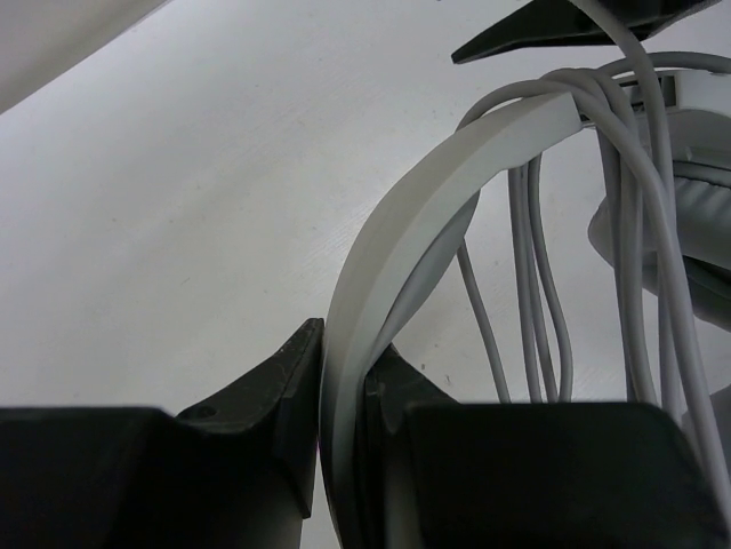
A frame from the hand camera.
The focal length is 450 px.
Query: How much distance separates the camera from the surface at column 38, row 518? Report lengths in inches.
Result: 1.1
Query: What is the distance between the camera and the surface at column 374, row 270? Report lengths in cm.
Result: 10.1
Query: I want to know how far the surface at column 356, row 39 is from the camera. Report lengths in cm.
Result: 49.7
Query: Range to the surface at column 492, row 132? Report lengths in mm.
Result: 101
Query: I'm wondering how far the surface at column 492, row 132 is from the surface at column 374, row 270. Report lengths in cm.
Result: 4.2
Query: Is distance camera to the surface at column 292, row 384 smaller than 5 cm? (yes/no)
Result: No
